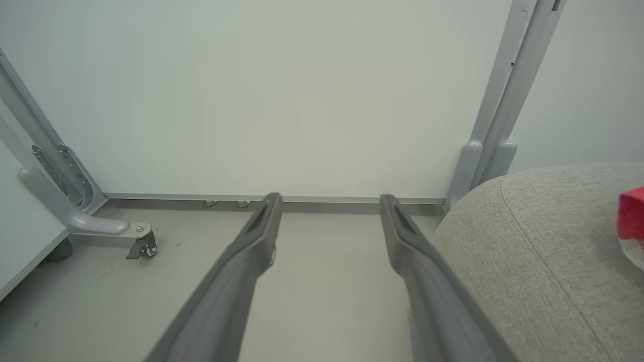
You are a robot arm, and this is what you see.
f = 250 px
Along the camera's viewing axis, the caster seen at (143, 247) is 55.9 centimeters out.
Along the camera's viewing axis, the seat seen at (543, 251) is 18.4 centimeters out.
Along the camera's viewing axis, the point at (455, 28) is 38.5 centimeters out.
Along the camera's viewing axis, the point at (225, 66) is 44.7 centimeters out.
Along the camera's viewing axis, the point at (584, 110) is 43.7 centimeters out.
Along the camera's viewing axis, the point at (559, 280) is 16.6 centimeters out.
